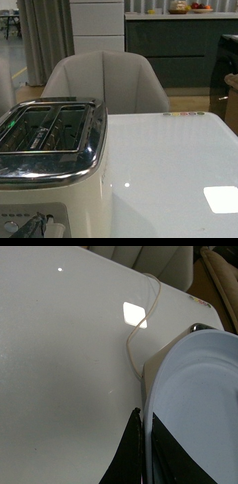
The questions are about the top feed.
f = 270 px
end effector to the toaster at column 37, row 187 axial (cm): 12.9
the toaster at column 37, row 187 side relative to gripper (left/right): left
